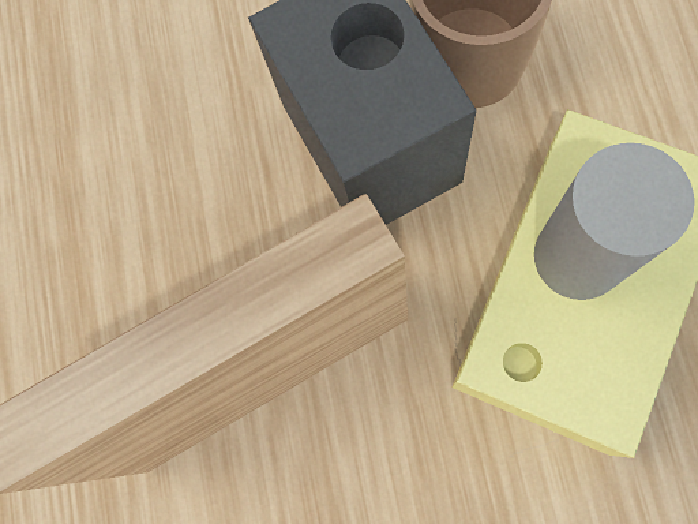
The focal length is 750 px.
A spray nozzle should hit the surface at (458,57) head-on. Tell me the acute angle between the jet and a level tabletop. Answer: 1 degree
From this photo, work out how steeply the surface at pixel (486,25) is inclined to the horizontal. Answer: 0 degrees
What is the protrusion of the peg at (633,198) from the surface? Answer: 69 mm
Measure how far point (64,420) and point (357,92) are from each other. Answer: 136 mm
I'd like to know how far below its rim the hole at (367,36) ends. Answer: 22 mm
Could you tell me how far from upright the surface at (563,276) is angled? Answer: 0 degrees
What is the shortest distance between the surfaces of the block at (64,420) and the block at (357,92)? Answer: 19 mm
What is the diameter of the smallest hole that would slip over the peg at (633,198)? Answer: 32 mm
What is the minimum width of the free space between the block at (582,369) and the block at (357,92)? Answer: 28 mm
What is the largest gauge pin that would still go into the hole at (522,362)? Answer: 14 mm
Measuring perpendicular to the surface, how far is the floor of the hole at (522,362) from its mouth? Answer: 12 mm
